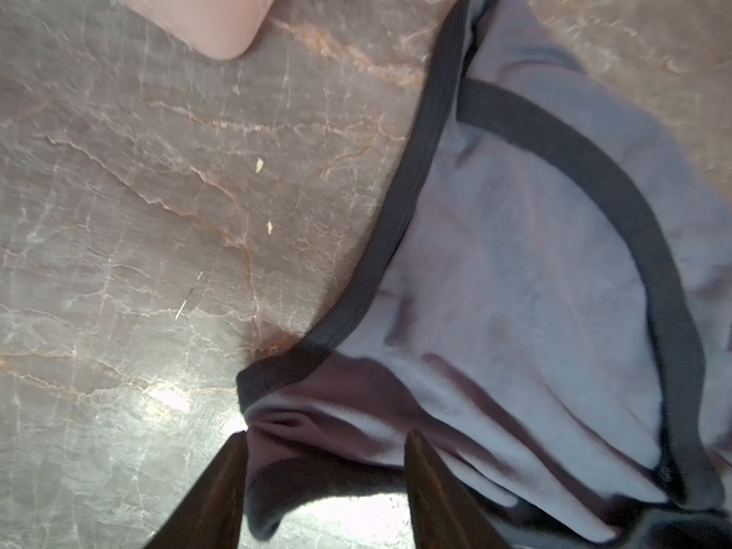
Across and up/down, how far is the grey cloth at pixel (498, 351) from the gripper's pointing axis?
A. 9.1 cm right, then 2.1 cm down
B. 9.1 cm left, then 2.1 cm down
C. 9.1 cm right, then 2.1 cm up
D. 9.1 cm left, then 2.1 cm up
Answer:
A
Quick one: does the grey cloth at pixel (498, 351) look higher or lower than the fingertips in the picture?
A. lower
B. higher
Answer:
B
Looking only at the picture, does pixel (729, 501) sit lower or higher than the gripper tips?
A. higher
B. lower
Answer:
B
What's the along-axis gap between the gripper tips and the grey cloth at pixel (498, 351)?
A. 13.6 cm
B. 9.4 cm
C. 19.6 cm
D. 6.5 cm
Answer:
D
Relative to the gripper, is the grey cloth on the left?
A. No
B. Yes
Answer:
A
